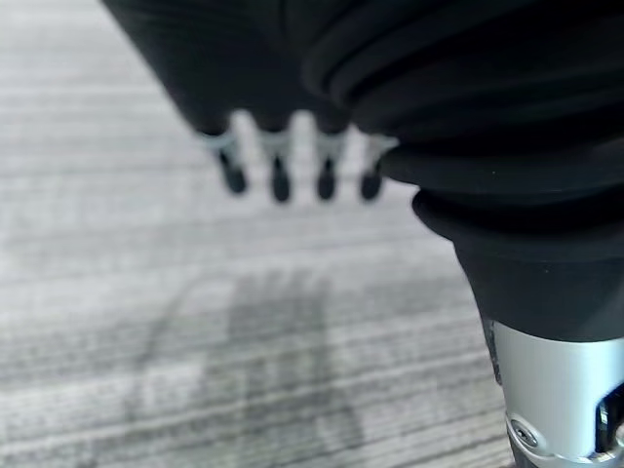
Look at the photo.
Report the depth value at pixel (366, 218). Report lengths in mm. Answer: 305 mm
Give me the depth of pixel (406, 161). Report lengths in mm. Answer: 71 mm
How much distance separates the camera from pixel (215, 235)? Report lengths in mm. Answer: 278 mm
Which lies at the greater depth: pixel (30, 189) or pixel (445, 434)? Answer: pixel (30, 189)
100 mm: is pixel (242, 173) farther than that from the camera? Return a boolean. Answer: true
